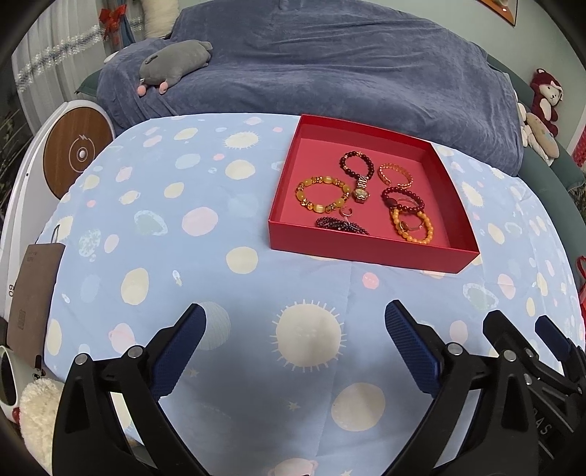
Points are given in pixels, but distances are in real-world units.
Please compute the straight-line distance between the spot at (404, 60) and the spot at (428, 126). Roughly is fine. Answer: 47 cm
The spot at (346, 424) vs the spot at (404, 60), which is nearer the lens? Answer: the spot at (346, 424)
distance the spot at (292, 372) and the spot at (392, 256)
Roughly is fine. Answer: 15 cm
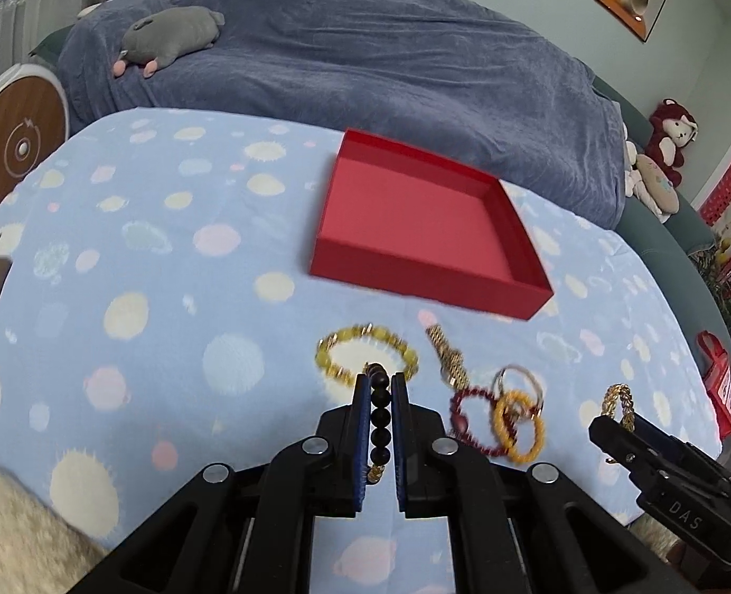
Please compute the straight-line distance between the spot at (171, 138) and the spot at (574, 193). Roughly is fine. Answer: 125 cm
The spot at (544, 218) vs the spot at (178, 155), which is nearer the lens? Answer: the spot at (178, 155)
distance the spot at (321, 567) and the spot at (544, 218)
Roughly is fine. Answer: 61 cm
